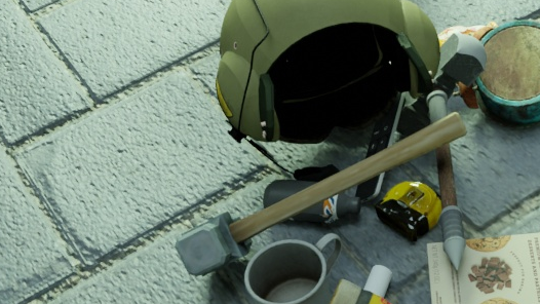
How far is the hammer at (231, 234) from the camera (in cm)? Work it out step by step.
Edge pixels: (181, 261), (463, 120)
Physical size parallel to the image plane ≈ 33.2 cm
Apparent size = √((463 − 181)² + (261 − 120)²) = 315 px
Focal length ≈ 940 px
Distance from the camera = focal length × physical size ÷ apparent size = 940 × 33.2 ÷ 315 = 99.1 cm
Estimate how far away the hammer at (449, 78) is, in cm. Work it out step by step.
Edge pixels: (477, 39), (452, 266)
Physical size parallel to the image plane ≈ 25.0 cm
Apparent size = √((477 − 452)² + (266 − 39)²) = 228 px
Distance from the camera = focal length × physical size ÷ apparent size = 940 × 25.0 ÷ 228 = 103.1 cm
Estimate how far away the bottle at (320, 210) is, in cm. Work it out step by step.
Edge pixels: (263, 197), (360, 207)
Physical size parallel to the image plane ≈ 11.2 cm
Apparent size = √((360 − 263)² + (207 − 197)²) = 98 px
Distance from the camera = focal length × physical size ÷ apparent size = 940 × 11.2 ÷ 98 = 107.4 cm
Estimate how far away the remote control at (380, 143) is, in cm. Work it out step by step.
Edge pixels: (398, 93), (366, 202)
Physical size parallel to the image plane ≈ 13.5 cm
Apparent size = √((398 − 366)² + (202 − 93)²) = 114 px
Distance from the camera = focal length × physical size ÷ apparent size = 940 × 13.5 ÷ 114 = 111.3 cm
